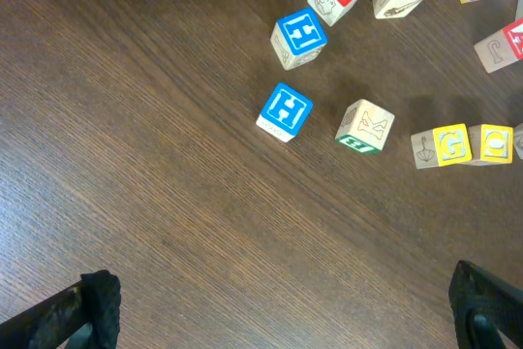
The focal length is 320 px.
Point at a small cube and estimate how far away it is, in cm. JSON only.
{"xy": [366, 124], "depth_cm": 23.7}
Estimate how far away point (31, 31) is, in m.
0.23
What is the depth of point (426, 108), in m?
0.28
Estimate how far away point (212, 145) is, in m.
0.25
